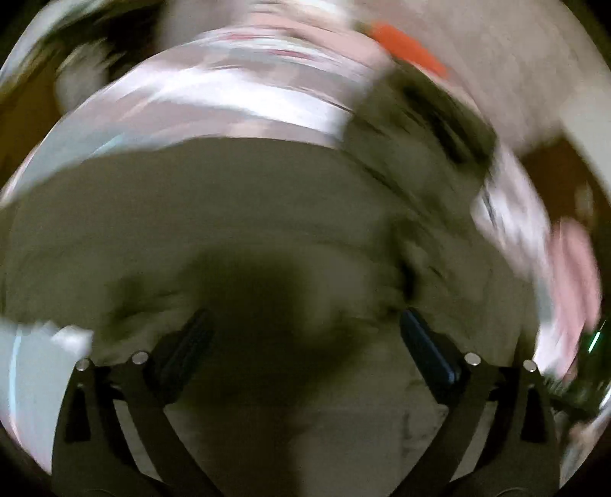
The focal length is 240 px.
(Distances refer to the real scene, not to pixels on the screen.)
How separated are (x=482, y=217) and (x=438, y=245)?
24.4 cm

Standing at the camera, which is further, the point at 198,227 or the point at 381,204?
the point at 381,204

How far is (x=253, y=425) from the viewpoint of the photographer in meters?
0.130

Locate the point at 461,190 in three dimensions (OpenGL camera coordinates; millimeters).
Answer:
(217, 75, -269)

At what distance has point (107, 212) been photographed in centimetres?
14.3

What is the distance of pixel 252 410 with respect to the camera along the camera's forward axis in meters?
0.137

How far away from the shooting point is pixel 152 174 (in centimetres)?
18.1

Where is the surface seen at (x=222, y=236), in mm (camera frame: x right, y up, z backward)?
(-70, 6, -188)

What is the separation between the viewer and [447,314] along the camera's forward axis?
248 millimetres

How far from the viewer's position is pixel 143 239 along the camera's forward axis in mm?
152

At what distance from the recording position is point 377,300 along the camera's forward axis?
0.219m

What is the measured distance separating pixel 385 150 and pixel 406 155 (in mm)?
28

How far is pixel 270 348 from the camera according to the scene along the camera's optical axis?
16.6 centimetres

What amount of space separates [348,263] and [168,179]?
18.9cm

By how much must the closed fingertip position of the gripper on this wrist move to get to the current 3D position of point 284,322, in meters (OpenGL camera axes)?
(-0.017, -0.027, -0.048)

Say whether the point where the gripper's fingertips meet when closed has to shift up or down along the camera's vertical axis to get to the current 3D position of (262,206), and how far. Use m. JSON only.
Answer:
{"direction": "up", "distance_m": 0.070}

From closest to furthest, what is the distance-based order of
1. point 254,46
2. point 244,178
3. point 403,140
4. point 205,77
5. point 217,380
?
1. point 217,380
2. point 244,178
3. point 403,140
4. point 205,77
5. point 254,46

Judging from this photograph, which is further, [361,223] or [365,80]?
[365,80]

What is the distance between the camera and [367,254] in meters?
0.237

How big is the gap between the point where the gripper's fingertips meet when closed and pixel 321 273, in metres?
0.080

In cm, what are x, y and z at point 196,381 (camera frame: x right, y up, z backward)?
(-7.8, -9.8, -13.3)

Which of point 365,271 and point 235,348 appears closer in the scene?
point 235,348

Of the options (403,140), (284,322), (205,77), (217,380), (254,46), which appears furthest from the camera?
(254,46)

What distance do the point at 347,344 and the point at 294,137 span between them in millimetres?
277

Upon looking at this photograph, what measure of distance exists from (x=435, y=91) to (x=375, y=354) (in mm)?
460

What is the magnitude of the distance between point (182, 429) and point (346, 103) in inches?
22.57

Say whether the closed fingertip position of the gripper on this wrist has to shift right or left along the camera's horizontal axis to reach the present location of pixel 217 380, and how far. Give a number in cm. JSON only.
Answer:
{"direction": "left", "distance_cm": 6.3}
